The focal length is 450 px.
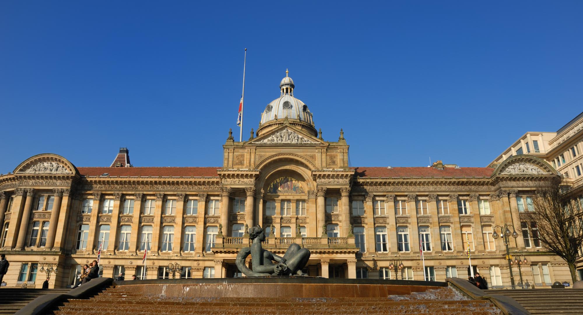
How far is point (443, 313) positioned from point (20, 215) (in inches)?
1846

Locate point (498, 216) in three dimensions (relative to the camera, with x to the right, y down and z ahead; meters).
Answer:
(22.70, 6.43, 49.50)

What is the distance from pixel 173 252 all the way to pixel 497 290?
33.0 m

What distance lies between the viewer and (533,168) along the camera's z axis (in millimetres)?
50438

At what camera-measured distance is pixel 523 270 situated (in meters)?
45.8

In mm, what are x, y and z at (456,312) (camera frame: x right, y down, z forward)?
(6619, 6210, 18125)

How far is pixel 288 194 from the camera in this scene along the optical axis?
49594 mm

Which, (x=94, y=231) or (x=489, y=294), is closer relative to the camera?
(x=489, y=294)

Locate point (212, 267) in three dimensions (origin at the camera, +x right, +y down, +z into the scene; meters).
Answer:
(-8.27, 11.56, 47.62)

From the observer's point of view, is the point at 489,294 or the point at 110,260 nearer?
the point at 489,294

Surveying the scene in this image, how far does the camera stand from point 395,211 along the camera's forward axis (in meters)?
49.8

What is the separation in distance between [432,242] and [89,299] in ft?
123

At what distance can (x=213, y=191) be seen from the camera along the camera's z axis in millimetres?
50438

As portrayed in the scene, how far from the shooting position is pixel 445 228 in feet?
163

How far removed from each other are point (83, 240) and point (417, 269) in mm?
35908

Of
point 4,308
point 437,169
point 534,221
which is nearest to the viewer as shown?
point 4,308

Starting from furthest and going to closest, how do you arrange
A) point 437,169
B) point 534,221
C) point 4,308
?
point 437,169
point 534,221
point 4,308

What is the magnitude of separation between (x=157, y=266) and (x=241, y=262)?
26972mm

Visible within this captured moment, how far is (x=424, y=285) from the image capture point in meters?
23.0

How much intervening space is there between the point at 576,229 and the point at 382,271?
19662 millimetres

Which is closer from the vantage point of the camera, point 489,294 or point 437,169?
point 489,294

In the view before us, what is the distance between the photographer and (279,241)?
43.7 m

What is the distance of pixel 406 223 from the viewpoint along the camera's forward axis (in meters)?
49.3
